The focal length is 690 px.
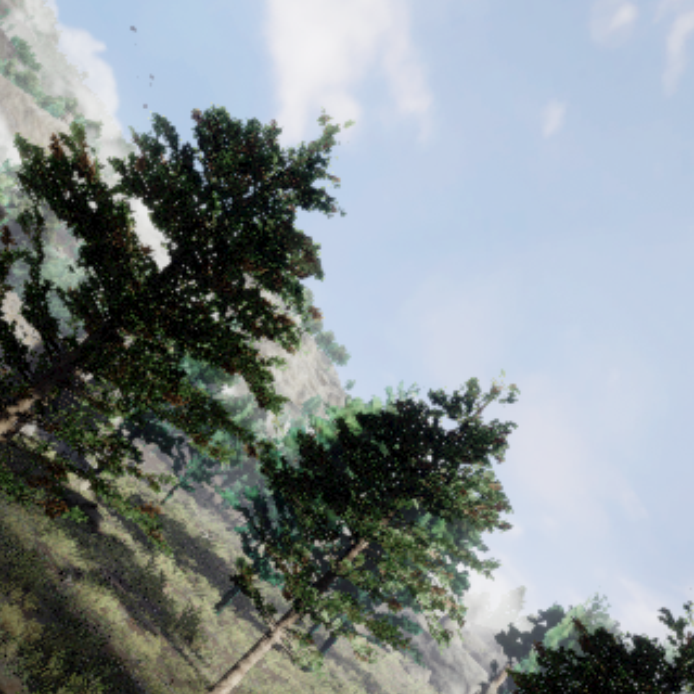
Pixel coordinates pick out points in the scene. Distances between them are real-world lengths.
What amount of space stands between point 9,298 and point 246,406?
17294 millimetres

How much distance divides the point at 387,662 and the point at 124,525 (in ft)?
86.3

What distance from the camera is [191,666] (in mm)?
18494

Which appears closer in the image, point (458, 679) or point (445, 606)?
point (445, 606)

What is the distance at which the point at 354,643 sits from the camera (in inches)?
756

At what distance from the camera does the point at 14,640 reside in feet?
38.7

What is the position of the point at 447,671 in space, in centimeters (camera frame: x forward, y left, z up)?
(5338, -739, -2480)

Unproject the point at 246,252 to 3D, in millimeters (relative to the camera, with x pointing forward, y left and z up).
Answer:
(10863, 1641, 1469)

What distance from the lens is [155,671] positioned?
1584 cm

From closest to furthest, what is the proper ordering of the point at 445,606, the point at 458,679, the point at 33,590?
1. the point at 33,590
2. the point at 445,606
3. the point at 458,679

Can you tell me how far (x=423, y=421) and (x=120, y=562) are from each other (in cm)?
1143

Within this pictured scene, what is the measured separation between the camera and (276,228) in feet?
41.6

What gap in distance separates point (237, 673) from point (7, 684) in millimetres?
8430

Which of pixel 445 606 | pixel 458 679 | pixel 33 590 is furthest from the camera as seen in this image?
pixel 458 679

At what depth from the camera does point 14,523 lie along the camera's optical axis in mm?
16918

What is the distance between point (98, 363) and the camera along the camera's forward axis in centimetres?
1081

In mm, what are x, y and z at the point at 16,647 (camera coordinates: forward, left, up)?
(11688, 5921, -5366)

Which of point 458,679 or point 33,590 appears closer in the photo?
point 33,590

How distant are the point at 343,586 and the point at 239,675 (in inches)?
485

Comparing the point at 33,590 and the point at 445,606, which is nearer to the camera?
the point at 33,590

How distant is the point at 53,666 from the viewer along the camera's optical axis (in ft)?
37.6

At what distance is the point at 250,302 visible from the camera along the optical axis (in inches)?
519

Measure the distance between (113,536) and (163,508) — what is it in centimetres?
1655
